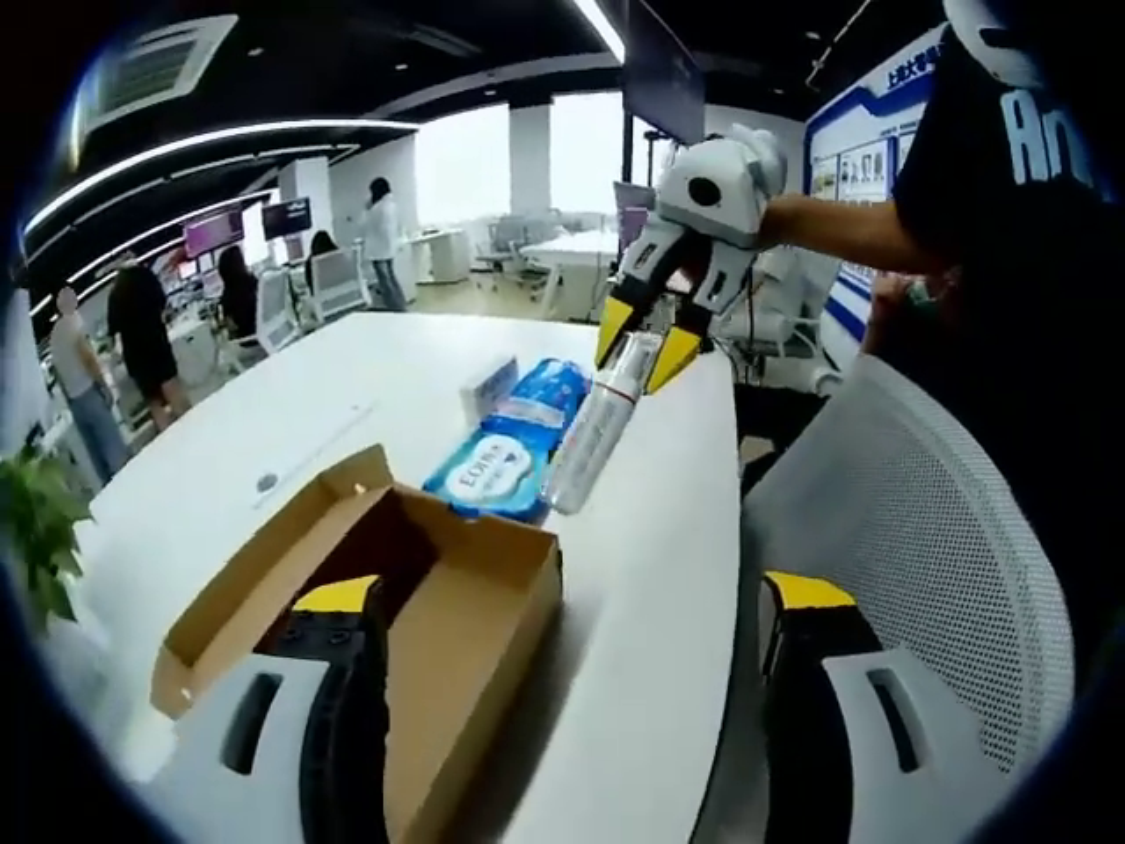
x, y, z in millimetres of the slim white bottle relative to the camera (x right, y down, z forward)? [16, -2, 224]
